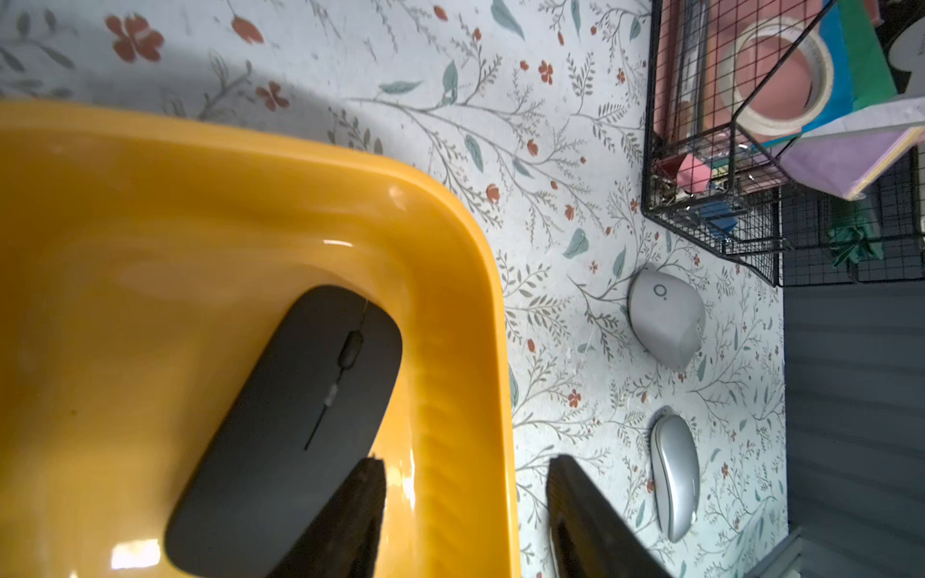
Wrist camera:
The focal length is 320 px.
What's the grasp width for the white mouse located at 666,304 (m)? 0.078 m.
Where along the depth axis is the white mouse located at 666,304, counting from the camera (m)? 0.283 m.
